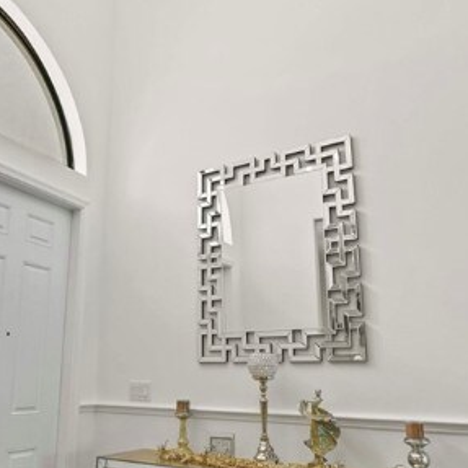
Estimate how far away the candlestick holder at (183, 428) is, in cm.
267.2
